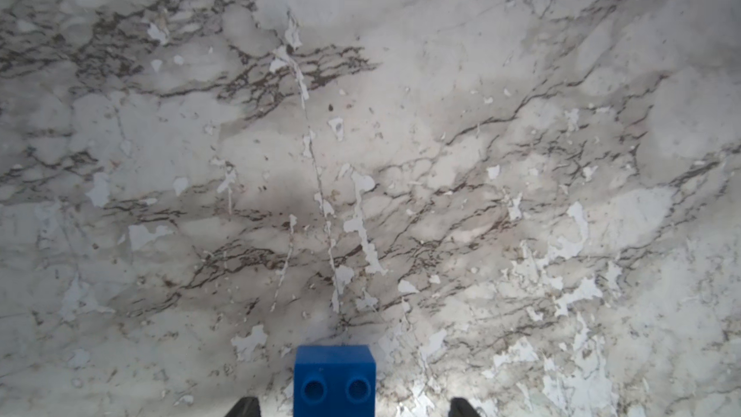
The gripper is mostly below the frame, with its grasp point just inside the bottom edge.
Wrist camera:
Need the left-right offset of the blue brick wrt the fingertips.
Probably 6 mm left.
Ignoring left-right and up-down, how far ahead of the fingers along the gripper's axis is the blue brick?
The blue brick: 12 mm.
